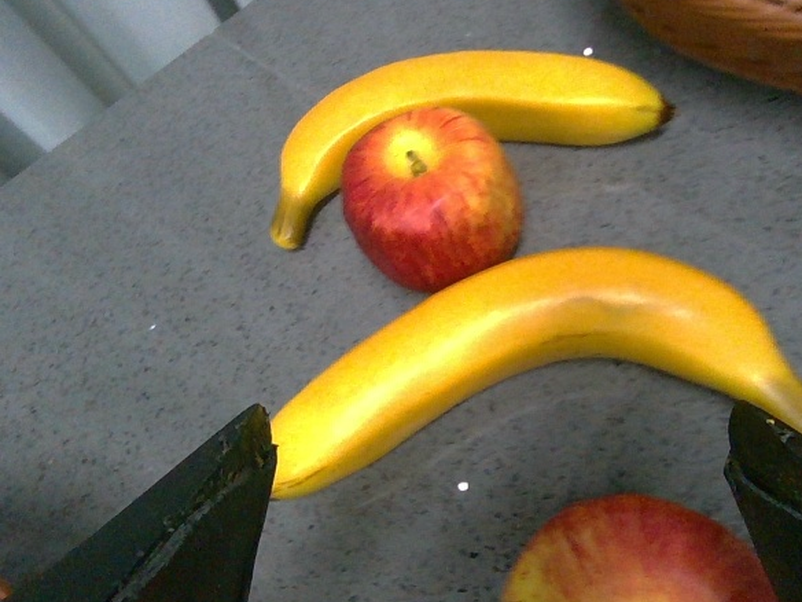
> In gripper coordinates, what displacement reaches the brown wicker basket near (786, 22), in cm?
Right by 11.9 centimetres, then up by 5.6 centimetres, then forward by 14.6 centimetres.
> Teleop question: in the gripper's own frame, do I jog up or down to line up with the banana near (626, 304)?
Down.
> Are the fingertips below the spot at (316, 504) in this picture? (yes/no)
No.
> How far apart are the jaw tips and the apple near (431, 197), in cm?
10.7 centimetres.
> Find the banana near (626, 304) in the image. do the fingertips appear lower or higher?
Lower.
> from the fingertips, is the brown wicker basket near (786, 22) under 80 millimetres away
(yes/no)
No.
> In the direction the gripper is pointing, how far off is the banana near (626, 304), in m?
0.079 metres.
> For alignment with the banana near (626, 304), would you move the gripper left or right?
Right.
